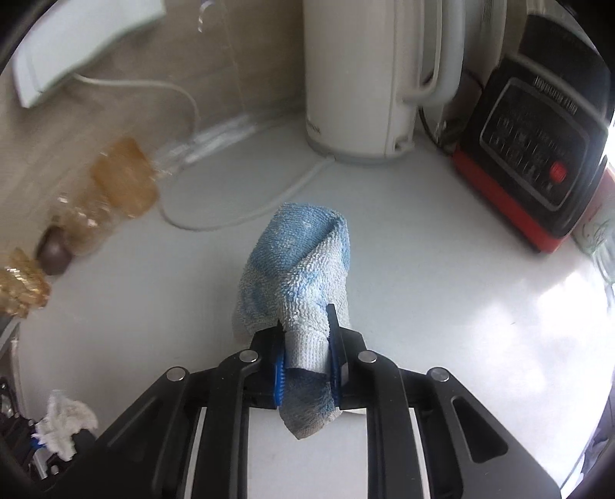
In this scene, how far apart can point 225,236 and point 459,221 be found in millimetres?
244

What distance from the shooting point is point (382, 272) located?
191 millimetres

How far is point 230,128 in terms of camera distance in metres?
0.309

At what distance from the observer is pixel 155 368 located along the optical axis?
0.506ft

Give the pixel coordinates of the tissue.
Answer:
(65, 422)

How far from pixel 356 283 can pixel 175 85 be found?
12.69 inches

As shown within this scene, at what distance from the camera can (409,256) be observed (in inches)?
7.79

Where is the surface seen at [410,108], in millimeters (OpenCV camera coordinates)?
(112, -155, 203)

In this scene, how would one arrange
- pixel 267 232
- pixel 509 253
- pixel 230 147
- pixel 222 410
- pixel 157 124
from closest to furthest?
1. pixel 222 410
2. pixel 267 232
3. pixel 509 253
4. pixel 157 124
5. pixel 230 147

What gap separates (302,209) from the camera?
13.4 centimetres

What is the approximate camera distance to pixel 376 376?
0.062 m

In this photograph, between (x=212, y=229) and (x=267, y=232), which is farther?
(x=212, y=229)

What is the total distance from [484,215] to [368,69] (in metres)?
0.205

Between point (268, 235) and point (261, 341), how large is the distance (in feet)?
0.198

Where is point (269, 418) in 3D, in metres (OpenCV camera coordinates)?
(-0.026, 0.117, 0.135)

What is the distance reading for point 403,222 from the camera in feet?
0.714

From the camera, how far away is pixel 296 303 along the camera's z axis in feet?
0.299

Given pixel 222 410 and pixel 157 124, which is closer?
pixel 222 410
